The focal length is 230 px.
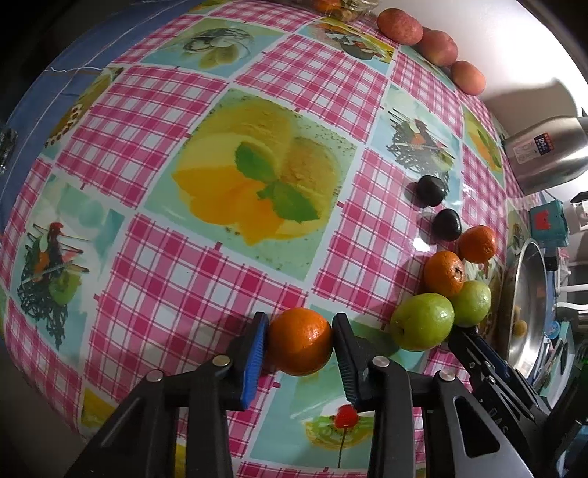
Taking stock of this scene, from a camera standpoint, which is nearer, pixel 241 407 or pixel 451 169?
pixel 241 407

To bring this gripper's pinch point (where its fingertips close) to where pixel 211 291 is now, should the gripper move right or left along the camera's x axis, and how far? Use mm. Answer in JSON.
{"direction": "left", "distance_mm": 49}

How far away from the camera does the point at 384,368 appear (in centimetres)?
6.8

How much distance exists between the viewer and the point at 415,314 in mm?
123

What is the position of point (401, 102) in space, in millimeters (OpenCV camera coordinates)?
(111, -168, 180)

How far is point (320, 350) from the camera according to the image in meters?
0.10

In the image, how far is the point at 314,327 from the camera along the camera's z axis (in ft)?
0.33

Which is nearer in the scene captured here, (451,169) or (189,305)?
(189,305)

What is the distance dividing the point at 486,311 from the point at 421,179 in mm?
127

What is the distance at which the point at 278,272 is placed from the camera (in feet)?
0.43

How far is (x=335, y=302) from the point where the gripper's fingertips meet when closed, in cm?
2.7

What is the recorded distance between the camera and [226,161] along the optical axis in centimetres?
13.1

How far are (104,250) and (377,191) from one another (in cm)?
19.5

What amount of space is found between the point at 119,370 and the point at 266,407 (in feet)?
0.33

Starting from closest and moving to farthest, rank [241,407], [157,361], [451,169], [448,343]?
1. [241,407]
2. [157,361]
3. [448,343]
4. [451,169]

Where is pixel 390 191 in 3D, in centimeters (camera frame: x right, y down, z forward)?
(7.2, -5.3, 16.1)

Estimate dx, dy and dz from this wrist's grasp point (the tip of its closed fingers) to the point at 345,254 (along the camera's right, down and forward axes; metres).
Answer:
(0.031, -0.038, 0.014)

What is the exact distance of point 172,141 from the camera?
4.81 inches

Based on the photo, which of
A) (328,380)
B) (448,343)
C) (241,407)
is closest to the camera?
(241,407)

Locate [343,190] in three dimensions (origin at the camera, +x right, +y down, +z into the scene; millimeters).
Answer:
(32, -48, 150)

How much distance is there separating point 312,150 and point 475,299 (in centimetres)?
17.1

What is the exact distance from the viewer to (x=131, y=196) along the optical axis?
0.370 ft

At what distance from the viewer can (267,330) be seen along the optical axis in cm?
10.6

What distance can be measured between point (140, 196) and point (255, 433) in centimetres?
16.8

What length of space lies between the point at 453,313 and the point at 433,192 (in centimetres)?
9.7

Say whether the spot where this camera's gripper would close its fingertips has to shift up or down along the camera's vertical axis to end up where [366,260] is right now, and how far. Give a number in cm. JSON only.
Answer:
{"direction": "up", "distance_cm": 3.4}

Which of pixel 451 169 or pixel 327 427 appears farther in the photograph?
pixel 451 169
